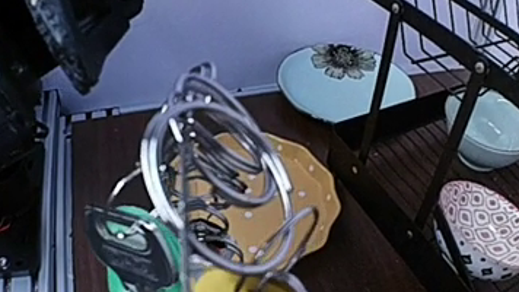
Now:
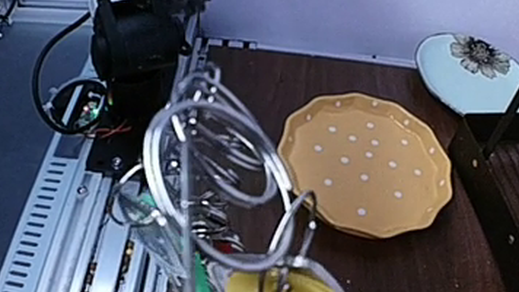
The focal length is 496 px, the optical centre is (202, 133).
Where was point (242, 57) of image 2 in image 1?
[106, 126]
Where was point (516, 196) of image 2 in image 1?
[409, 188]
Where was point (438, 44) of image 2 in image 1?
[298, 61]
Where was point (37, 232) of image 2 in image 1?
out of view
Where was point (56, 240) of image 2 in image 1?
out of view
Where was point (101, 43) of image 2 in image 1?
out of view
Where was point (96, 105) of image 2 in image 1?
out of view
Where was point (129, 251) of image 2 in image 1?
out of view
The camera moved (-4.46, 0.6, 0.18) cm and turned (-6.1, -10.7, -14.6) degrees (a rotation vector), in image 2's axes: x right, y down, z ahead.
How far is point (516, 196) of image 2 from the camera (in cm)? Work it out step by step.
Same point in image 1: (409, 188)
Lens distortion: too large to triangulate
Depth by eye: about 49.0 cm
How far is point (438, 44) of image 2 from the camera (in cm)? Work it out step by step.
Same point in image 1: (298, 61)
Lens distortion: too large to triangulate
Depth by eye: about 66.2 cm
